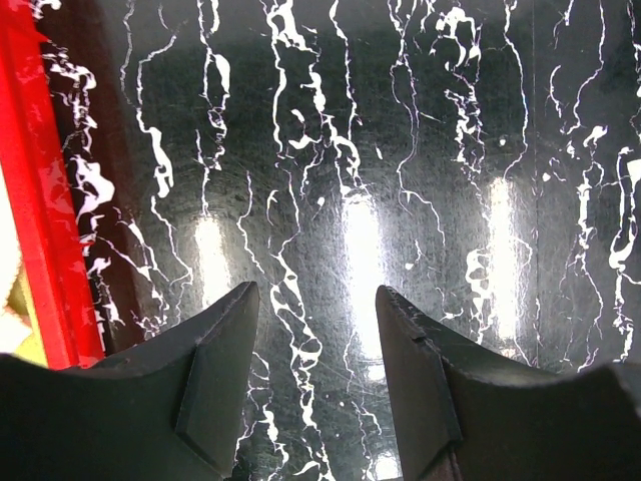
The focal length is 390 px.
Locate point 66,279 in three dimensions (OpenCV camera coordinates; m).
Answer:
(-0.170, 0.023, 0.258)

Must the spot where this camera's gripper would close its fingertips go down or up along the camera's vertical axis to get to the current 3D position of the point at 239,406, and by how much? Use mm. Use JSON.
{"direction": "down", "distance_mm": 31}

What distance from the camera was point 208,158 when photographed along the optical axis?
0.299m

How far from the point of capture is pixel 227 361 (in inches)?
4.07

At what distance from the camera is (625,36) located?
31.1cm

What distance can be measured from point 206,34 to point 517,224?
28.8cm

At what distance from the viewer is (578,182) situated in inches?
12.82

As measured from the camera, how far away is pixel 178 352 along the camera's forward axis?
8.1 centimetres

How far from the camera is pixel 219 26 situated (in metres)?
0.286

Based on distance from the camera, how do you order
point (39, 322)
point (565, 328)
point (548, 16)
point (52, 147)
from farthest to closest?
point (565, 328) → point (548, 16) → point (52, 147) → point (39, 322)

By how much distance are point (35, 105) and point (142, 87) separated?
0.069 m

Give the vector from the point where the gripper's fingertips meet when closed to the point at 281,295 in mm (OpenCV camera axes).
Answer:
(-31, 22, 170)

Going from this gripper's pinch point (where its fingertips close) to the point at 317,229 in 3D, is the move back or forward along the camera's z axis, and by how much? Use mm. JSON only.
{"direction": "forward", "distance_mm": 165}

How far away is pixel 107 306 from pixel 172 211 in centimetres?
9.3

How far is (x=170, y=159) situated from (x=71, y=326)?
13.4cm

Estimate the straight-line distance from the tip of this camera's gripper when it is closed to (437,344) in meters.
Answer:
0.067

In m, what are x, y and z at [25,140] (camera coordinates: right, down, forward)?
(-0.168, -0.059, 0.219)

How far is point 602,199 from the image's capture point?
1.082ft

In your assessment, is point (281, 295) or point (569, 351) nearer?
point (281, 295)

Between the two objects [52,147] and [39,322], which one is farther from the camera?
[52,147]

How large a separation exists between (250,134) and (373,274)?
147mm

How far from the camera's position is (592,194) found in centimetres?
32.8

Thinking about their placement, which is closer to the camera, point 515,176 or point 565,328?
point 515,176

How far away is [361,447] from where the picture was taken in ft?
1.136

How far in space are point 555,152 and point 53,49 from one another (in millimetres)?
394

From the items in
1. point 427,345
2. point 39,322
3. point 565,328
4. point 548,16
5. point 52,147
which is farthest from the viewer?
point 565,328

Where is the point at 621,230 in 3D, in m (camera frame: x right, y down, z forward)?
(0.260, -0.011, 0.335)
